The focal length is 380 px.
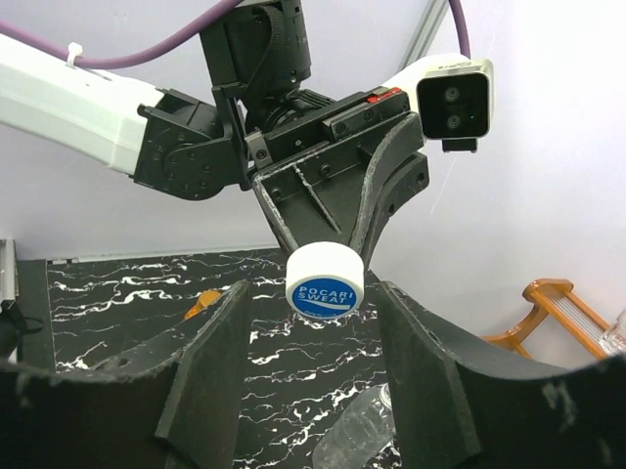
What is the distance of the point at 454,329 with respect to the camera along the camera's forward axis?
94mm

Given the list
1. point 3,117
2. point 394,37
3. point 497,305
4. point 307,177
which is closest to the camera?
point 307,177

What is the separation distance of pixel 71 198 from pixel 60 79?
515mm

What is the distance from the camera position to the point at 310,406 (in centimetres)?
62.2

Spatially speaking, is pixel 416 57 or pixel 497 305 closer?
pixel 497 305

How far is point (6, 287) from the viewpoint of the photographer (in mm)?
596

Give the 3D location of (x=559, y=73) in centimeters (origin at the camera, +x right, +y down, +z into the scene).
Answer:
(40.2, -27.3, 62.6)

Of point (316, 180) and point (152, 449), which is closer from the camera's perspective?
point (152, 449)

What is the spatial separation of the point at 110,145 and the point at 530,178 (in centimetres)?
66.7

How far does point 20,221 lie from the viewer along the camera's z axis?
2.174ft

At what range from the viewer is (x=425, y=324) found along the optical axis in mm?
96

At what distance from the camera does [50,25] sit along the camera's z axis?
1.713 feet

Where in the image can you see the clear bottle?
(376,430)

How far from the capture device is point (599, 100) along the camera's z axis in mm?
587

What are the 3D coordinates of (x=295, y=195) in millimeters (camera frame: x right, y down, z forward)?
(-11, -23, 208)

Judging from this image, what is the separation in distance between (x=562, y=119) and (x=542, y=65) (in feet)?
0.336

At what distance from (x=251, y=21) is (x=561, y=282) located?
0.605 m

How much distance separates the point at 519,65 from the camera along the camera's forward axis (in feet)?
2.222
